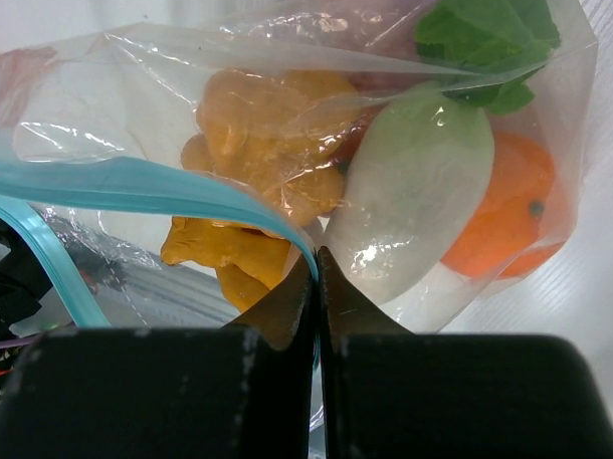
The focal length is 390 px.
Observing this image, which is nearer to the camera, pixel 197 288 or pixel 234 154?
pixel 234 154

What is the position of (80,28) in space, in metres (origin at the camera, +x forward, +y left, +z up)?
(0.265, 0.152, 0.135)

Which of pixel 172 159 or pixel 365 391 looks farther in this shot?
pixel 172 159

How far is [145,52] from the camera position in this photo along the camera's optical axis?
10.15 inches

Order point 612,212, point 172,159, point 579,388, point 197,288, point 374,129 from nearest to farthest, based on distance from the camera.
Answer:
point 579,388
point 374,129
point 612,212
point 172,159
point 197,288

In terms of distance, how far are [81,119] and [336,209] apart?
0.782 ft

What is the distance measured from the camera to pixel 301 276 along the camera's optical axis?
0.12 meters

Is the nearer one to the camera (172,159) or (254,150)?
(254,150)

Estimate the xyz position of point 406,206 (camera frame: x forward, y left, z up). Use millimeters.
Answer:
(174, -45, 10)

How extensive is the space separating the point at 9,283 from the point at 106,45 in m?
0.33

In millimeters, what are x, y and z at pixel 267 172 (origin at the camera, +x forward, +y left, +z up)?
(176, 17, 26)

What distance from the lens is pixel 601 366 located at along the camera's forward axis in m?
0.33

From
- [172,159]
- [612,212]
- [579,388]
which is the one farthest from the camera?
[172,159]

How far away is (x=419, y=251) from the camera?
189 millimetres

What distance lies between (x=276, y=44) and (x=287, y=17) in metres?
0.01

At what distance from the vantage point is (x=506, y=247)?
19.8 centimetres

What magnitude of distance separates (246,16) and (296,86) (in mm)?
79

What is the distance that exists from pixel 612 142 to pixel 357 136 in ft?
0.47

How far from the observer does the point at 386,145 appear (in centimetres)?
16.4

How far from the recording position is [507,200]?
0.19 meters

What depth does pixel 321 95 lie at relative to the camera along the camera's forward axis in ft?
0.56

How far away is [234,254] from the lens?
17.6 cm

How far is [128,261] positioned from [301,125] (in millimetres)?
392
